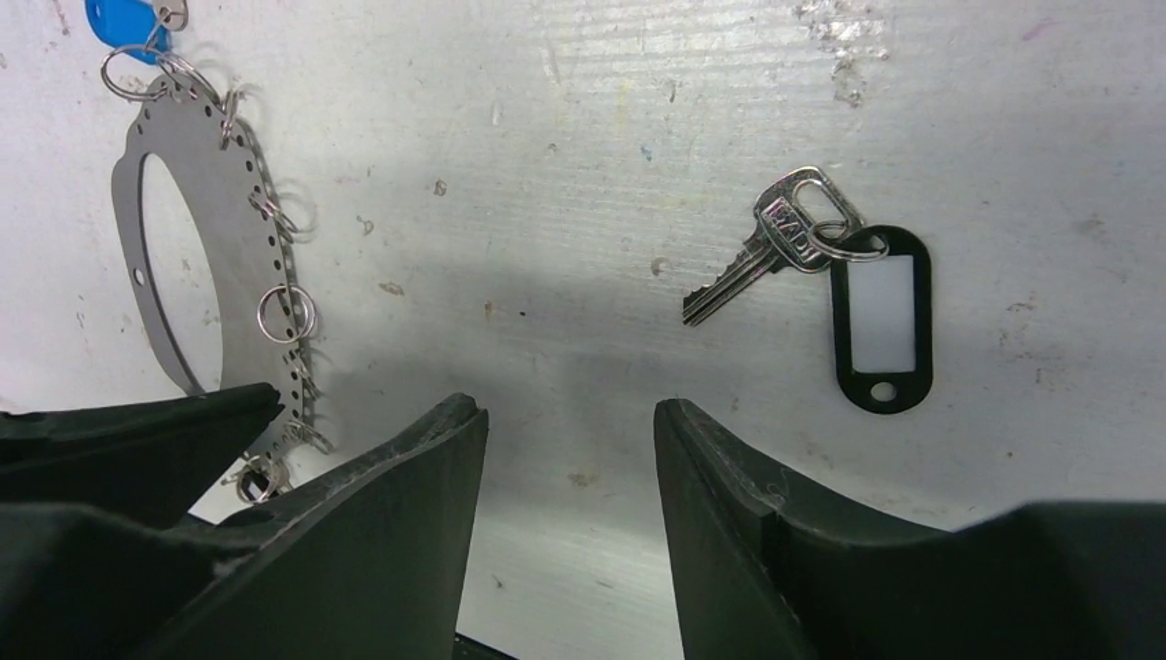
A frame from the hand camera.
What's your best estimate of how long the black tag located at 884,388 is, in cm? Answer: 4.8
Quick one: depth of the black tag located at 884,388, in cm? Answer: 15.3
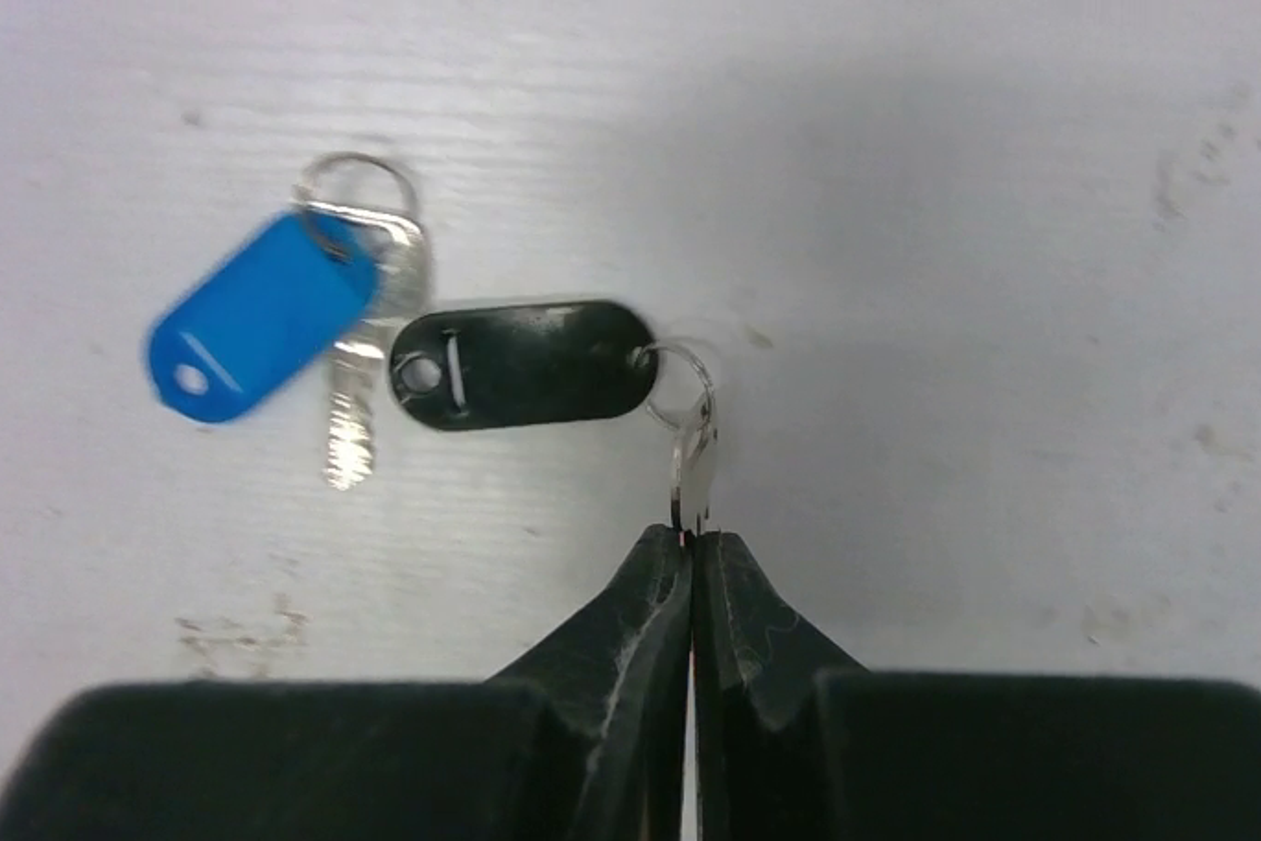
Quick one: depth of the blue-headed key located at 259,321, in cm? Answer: 14.1
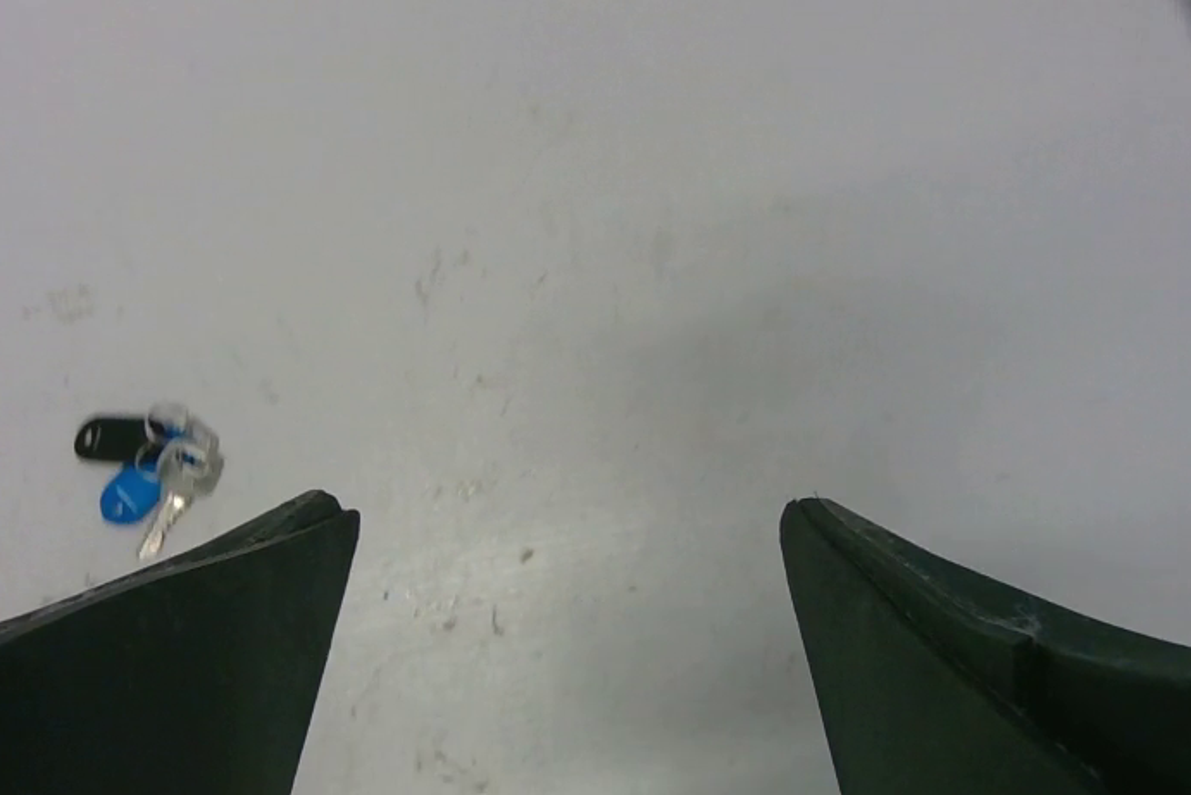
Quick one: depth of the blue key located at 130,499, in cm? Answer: 32.2
